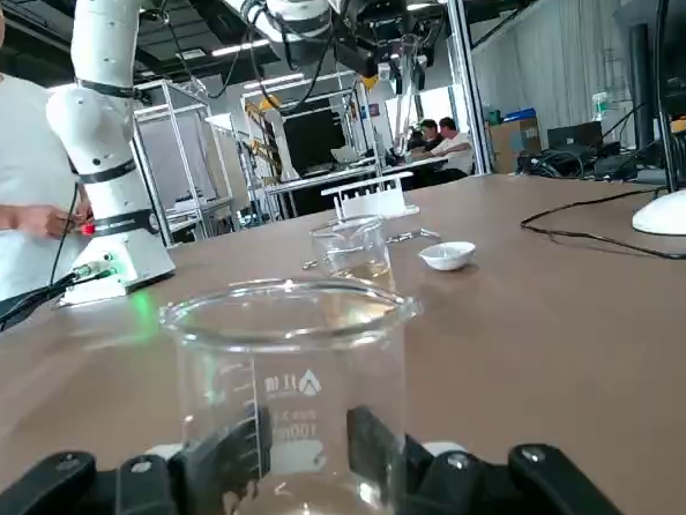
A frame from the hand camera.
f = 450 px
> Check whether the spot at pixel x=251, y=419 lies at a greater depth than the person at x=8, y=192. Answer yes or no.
No
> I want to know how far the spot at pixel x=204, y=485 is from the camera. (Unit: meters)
Approximately 0.096 meters
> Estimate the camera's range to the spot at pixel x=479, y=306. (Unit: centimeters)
Approximately 42.5 centimeters
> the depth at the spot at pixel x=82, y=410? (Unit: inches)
Approximately 15.3 inches
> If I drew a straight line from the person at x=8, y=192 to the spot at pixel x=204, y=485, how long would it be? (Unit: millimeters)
Approximately 1356 millimeters
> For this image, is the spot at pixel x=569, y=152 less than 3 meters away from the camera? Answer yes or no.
Yes
